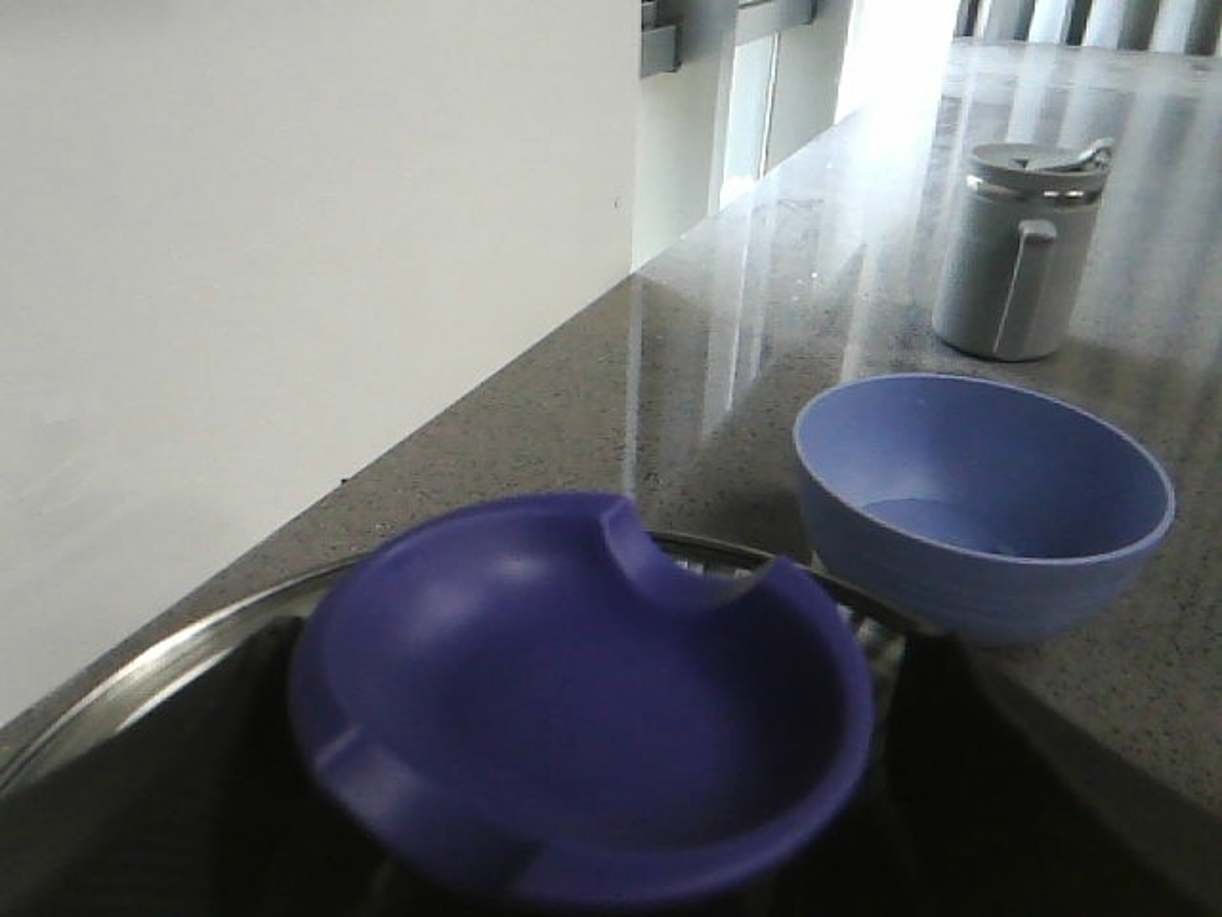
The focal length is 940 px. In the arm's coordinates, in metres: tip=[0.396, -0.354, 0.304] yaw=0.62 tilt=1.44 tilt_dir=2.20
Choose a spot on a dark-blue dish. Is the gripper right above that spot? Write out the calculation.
Dark-blue dish: at (573, 698)
Where the gripper would land: (608, 687)
Gap right in the image ≈ -0.004 m
Gap up in the image ≈ -0.004 m
Image right, in the arm's axes = (cos(yaw), sin(yaw)) = (cos(0.62), sin(0.62)) = (0.814, 0.581)
Image up, in the arm's axes = (-sin(yaw), cos(yaw)) = (-0.581, 0.814)
Move = gap right × image right + gap up × image up = -0.004 × (0.814, 0.581) + (-0.004) × (-0.581, 0.814) = (-0.001, -0.006) m
Target = tip + move = (0.396, -0.354) + (-0.001, -0.006) = (0.395, -0.360) m
Distance to move = √((-0.001)² + (-0.006)²) = 0.006 m
Lined up (within 0.02 m)? 0.006 < 0.02, so yes
